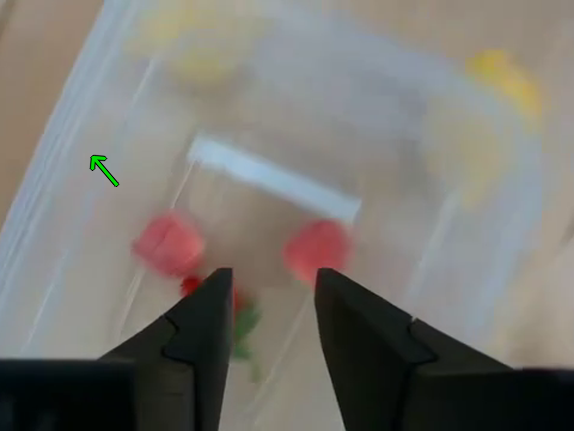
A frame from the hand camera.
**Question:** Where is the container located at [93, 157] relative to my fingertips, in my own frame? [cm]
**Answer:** left 8; up 2; forward 8

